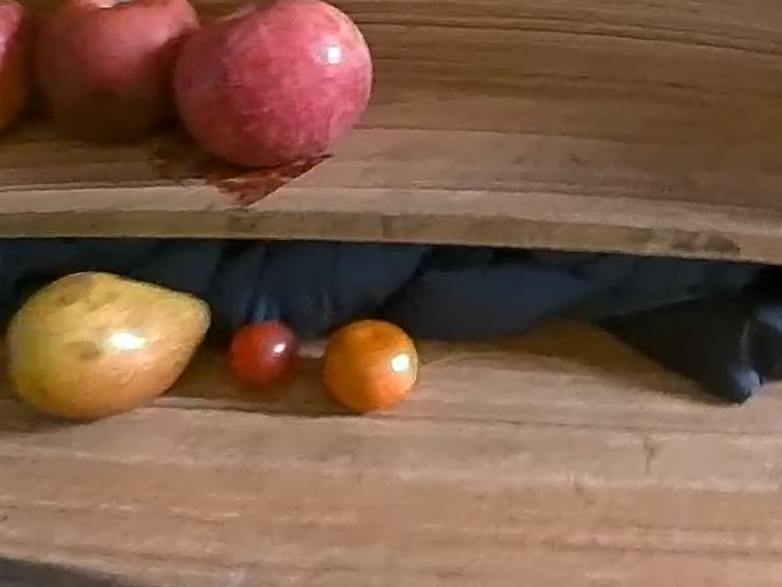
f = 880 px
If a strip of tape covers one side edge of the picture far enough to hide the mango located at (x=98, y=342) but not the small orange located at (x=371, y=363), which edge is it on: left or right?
Left
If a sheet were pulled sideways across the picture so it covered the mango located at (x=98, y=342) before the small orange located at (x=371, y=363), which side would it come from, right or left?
Left
